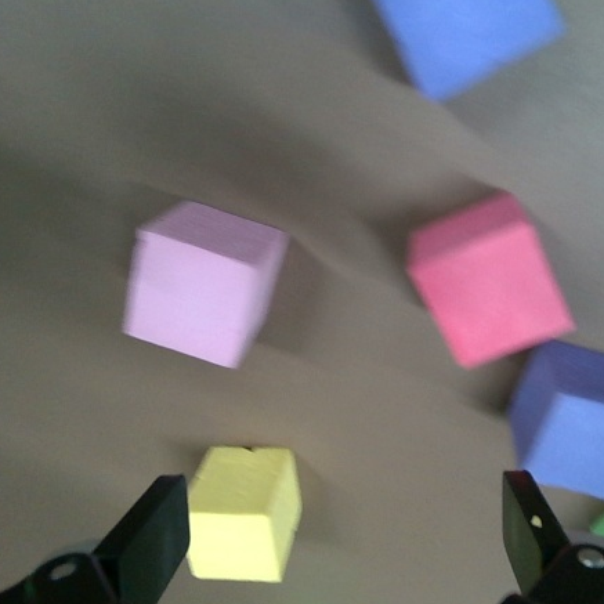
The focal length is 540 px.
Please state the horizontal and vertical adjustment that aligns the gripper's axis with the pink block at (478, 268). 5.8 cm right, then 5.6 cm up
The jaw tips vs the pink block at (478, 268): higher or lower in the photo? lower
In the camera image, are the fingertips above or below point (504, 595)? above
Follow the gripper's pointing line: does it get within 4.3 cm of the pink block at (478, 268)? no
